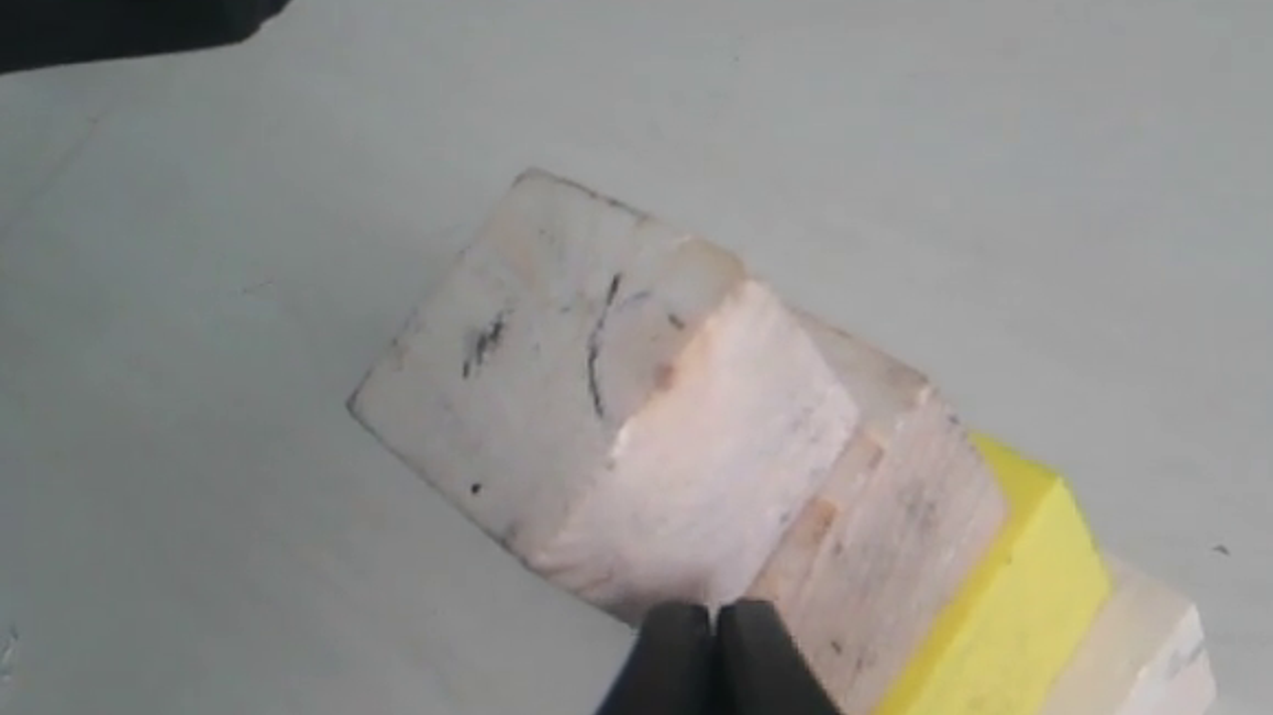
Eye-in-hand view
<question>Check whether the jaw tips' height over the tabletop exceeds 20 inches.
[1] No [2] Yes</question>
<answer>[1]</answer>
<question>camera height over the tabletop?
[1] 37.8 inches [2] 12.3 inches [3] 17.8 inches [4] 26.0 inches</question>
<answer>[2]</answer>
